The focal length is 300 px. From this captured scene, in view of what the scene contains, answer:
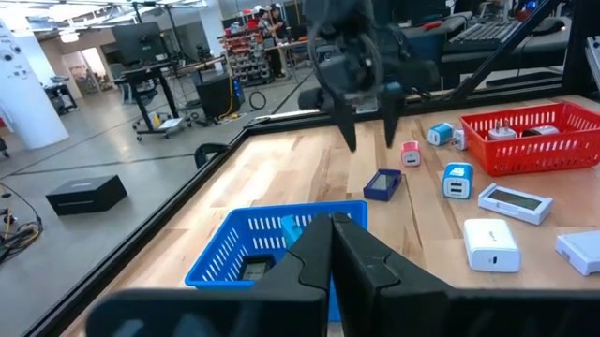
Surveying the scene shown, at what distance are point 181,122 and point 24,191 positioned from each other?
1.86m

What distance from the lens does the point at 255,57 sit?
4.87 m

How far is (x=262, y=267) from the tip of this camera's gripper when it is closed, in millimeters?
226

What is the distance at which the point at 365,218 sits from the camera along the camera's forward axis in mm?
294

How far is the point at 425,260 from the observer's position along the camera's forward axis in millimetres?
300

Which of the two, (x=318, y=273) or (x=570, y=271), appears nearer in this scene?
(x=318, y=273)

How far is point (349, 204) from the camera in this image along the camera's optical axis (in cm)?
31.3

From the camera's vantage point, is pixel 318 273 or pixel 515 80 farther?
pixel 515 80

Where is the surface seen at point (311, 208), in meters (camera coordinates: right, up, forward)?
(0.010, -0.039, 0.324)

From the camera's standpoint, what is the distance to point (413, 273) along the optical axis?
6.3 cm

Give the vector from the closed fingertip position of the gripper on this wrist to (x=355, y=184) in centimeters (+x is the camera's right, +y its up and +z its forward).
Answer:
(7.0, -0.2, 35.1)

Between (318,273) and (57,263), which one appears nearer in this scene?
(318,273)

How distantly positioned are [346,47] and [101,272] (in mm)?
392

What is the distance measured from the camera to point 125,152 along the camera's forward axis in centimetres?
385.0

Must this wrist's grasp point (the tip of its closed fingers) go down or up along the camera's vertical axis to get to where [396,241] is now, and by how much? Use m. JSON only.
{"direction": "down", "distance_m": 0.058}

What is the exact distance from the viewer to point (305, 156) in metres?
0.60

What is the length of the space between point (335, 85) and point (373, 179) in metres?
0.15

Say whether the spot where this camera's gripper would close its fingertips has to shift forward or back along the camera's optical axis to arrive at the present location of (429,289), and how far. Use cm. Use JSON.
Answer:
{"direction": "back", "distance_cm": 5.4}

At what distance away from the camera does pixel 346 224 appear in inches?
3.69

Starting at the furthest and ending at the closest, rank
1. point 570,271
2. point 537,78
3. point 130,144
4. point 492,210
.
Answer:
point 130,144 → point 537,78 → point 492,210 → point 570,271

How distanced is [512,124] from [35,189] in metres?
4.25

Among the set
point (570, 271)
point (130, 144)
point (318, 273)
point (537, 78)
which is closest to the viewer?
point (318, 273)

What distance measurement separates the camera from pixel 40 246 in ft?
7.06

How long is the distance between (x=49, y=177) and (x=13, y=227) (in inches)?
48.71

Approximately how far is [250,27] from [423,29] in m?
4.30

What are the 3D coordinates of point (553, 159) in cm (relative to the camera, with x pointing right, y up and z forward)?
(32.0, 1.5, 38.2)

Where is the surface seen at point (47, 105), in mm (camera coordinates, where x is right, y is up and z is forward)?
(-3693, 956, 4338)
